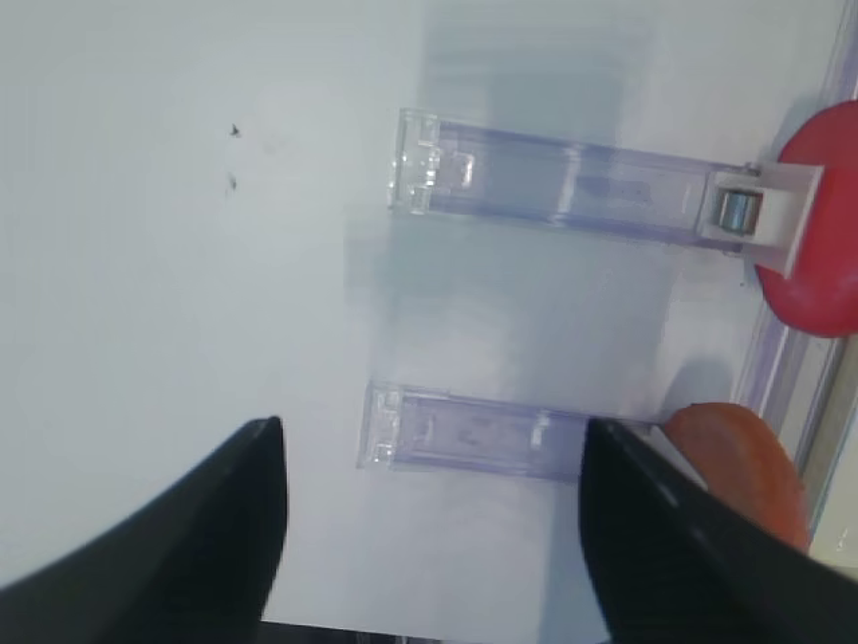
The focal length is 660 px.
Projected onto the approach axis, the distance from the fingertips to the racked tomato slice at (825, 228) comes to 4.2 inches.
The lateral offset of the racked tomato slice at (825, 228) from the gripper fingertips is 5.1 inches to the right.
